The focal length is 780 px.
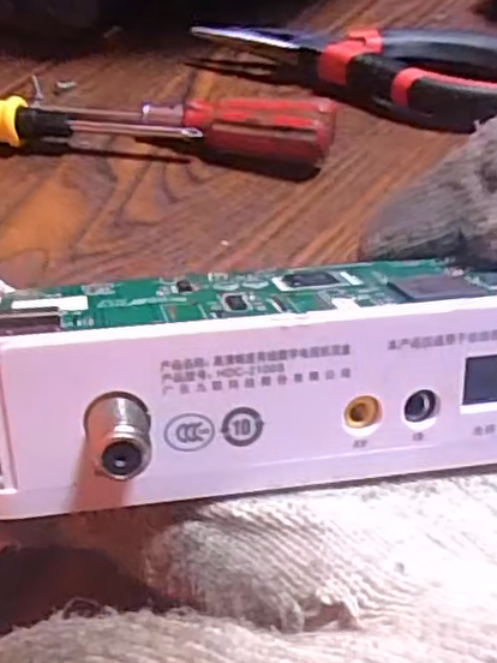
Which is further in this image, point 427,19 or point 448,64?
point 427,19

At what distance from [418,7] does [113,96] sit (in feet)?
0.550

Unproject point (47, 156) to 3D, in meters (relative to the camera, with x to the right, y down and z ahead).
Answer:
(-0.089, -0.076, 0.354)

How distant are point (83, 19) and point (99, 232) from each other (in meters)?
0.156

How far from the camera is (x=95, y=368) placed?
0.118 meters

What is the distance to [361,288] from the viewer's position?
21.3cm

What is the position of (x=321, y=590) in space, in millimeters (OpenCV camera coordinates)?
(11, 39, 116)

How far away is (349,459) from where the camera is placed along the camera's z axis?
0.132 m

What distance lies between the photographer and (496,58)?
38.0cm

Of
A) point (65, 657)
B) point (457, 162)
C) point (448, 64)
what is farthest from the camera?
point (448, 64)

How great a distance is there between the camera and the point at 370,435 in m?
0.131

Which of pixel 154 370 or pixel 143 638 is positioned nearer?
pixel 143 638

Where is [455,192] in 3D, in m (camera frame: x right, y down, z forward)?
(0.061, -0.040, 0.241)

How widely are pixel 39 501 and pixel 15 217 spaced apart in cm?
22.6

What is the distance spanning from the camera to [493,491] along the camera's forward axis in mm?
138

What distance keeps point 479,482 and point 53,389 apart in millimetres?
76

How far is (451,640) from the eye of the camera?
107 mm

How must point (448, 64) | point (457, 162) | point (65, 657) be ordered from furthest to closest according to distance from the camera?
point (448, 64) → point (457, 162) → point (65, 657)

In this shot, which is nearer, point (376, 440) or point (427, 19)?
point (376, 440)

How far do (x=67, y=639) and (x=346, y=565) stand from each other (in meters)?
0.045

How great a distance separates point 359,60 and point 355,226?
0.091 meters

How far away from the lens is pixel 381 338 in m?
0.127

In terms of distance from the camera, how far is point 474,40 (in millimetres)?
383
